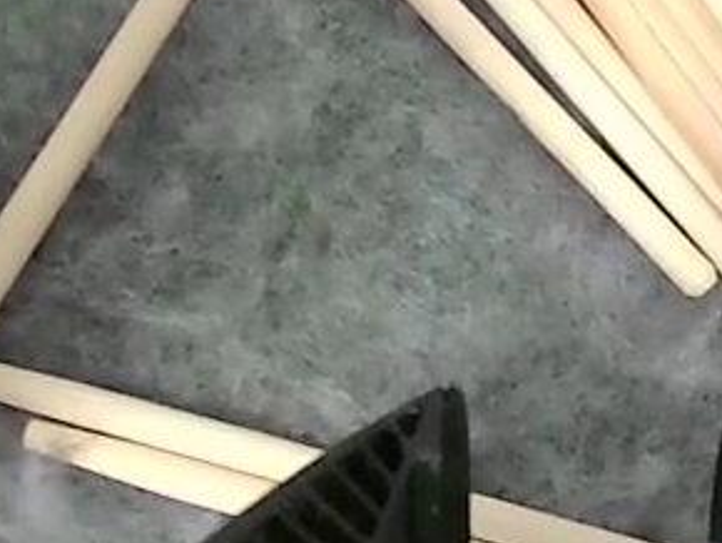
How far does the camera sit from the spot at column 11, row 240? Answer in mm.
160 millimeters.
How far does the camera sit from the spot at column 252, row 103? Answer in mm.
169 millimeters.
How far does the camera sit from the spot at column 83, row 222? Answer in mm.
165 millimeters.
How far does the camera sit from the spot at column 421, row 524? Answer in mm.
117 millimeters.
How far does the camera sit from the spot at column 417, row 36? Answer in mm.
171 millimeters.
How far does the camera sit from the spot at column 235, row 118? Answer in mm.
168 millimeters.
